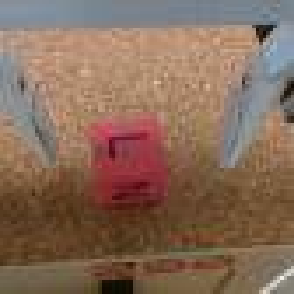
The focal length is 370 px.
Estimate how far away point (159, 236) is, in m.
0.191
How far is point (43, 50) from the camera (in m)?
0.264
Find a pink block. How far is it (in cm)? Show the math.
Position in the image: (131, 162)
Edges: (126, 121), (134, 202)
Size in pixels = √((134 − 126)² + (202 − 121)²) = 81 px
Physical size ≈ 4.2 cm
Depth = focal length × physical size / size in pixels = 370 × 4.2 / 81 = 19.2 cm
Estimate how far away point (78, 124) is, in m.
0.229
